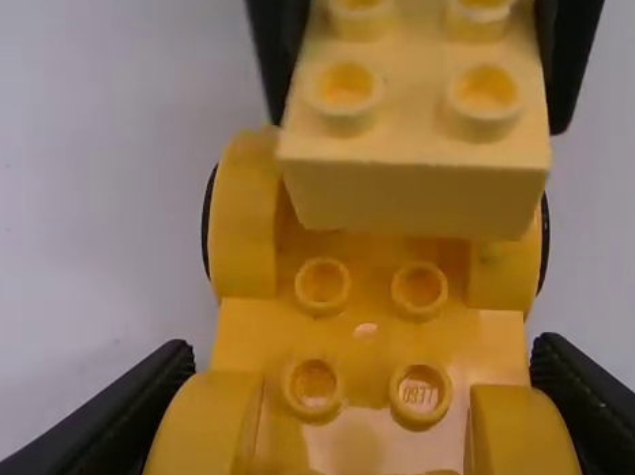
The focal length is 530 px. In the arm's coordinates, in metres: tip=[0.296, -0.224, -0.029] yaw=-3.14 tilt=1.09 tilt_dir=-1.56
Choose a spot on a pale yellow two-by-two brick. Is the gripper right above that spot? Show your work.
Pale yellow two-by-two brick: pixel (414, 169)
Going straight down, the gripper lands at: (363, 366)
Gap right in the image: about 0.006 m
Gap up in the image: about 0.009 m
Image right, in the arm's axes = (cos(yaw), sin(yaw)) = (cos(-3.14), sin(-3.14)) = (-1.000, -0.002)
Image up, in the arm's axes = (-sin(yaw), cos(yaw)) = (0.002, -1.000)
Move = gap right * image right + gap up * image up = 0.006 * (-1.000, -0.002) + 0.009 * (0.002, -1.000) = (-0.006, -0.009) m
New position = tip + move = (0.296, -0.224) + (-0.006, -0.009) = (0.290, -0.233) m
Length of the move = sqrt((-0.006)^2 + (-0.009)^2) = 0.011 m
Lined up (within 0.02 m)? 0.011 < 0.02, so yes
